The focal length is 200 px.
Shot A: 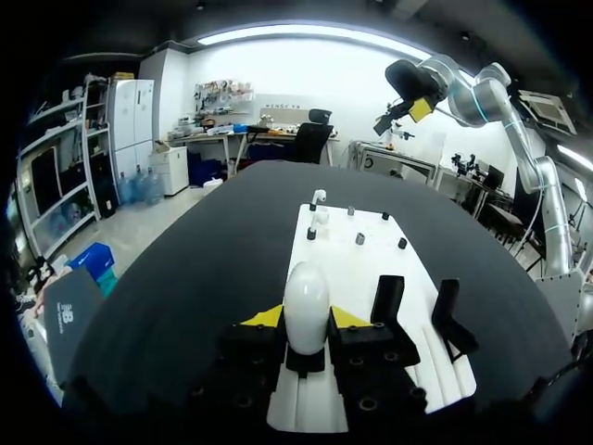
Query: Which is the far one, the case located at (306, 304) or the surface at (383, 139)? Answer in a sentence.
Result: The surface at (383, 139) lies farther out.
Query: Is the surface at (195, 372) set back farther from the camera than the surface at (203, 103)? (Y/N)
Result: N
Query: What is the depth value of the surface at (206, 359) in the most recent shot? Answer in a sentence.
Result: The depth is 0.10 m.
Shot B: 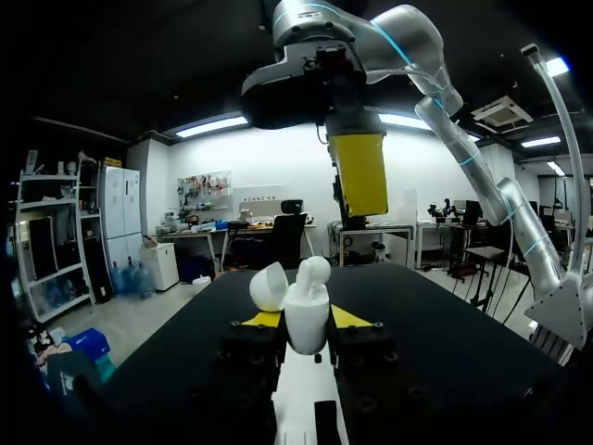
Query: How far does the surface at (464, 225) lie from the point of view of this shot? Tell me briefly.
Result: Close to 2.11 m.
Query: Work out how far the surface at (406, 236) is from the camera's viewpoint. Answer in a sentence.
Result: That's 2.36 m.
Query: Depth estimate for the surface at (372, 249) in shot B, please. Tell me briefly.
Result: About 3.14 m.
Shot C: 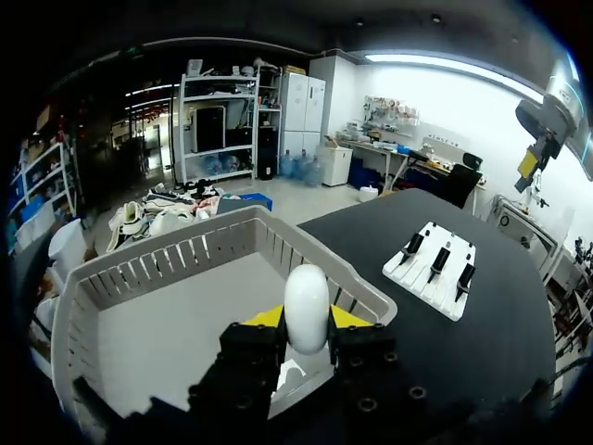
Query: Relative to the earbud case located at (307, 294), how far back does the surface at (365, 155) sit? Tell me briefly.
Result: Roughly 3.25 m farther from the camera.
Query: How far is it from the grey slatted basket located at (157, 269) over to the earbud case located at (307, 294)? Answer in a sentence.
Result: That's roughly 0.25 m.
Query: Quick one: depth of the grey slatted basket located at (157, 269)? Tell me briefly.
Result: Around 0.21 m.
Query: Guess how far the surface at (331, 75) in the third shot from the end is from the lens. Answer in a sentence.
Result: I'd estimate 2.25 m.
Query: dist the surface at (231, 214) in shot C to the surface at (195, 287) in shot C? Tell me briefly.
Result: Estimated: 0.12 m.
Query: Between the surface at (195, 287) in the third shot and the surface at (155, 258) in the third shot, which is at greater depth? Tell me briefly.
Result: The surface at (195, 287) in the third shot, by depth.
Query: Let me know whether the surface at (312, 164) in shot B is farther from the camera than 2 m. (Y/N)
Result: Y
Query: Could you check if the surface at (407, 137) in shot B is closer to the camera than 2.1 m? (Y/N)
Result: N
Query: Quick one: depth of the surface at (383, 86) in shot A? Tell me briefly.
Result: Around 2.26 m.
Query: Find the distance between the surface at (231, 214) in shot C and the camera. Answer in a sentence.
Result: The camera is 0.27 m from the surface at (231, 214) in shot C.
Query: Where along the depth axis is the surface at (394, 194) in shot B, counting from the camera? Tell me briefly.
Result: Estimated at 3.13 m.
